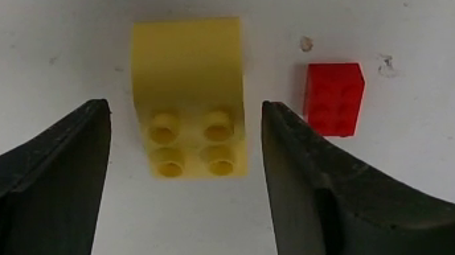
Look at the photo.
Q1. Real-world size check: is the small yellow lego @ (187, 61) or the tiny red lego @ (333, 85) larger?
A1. small yellow lego

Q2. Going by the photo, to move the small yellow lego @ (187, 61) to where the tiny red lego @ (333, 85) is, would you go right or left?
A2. right

